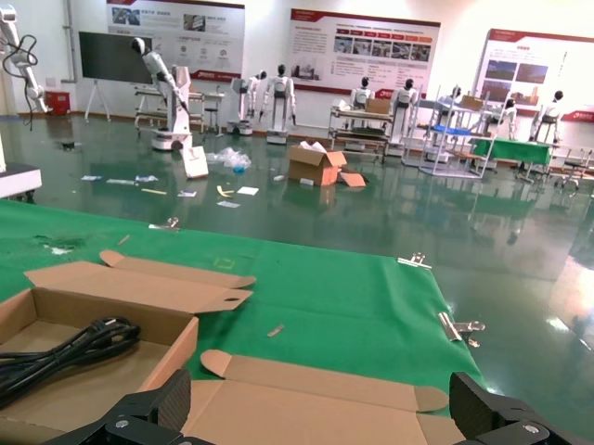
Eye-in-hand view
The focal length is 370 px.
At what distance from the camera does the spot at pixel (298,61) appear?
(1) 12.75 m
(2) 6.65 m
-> (2) 6.65 m
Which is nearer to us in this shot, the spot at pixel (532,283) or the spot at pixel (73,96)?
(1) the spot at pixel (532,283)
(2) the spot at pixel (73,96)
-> (1) the spot at pixel (532,283)
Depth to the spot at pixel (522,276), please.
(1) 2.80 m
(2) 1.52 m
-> (1) 2.80 m
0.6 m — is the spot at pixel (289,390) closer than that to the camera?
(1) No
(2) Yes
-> (2) Yes
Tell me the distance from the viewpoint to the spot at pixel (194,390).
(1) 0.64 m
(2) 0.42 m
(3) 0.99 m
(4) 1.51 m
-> (2) 0.42 m
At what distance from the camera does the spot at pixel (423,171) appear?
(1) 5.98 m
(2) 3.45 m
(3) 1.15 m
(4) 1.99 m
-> (1) 5.98 m
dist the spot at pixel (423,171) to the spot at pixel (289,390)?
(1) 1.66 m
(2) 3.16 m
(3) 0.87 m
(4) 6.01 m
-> (4) 6.01 m
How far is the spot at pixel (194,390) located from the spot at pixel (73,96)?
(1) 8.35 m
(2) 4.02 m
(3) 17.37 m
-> (1) 8.35 m
